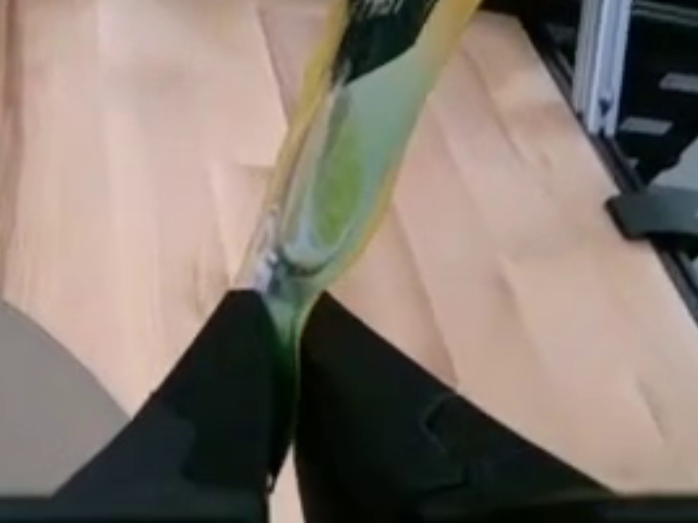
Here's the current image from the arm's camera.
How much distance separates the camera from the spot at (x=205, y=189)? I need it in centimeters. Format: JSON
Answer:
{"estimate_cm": 36.6}
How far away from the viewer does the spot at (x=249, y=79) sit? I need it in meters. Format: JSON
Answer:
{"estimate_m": 0.425}
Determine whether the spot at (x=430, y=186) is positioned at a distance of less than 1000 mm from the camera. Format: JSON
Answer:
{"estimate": true}
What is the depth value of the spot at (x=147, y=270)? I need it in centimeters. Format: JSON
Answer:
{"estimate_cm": 32.7}
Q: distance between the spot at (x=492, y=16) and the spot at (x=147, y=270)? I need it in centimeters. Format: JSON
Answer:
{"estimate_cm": 33.5}
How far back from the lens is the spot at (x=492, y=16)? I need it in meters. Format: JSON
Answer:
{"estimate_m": 0.564}
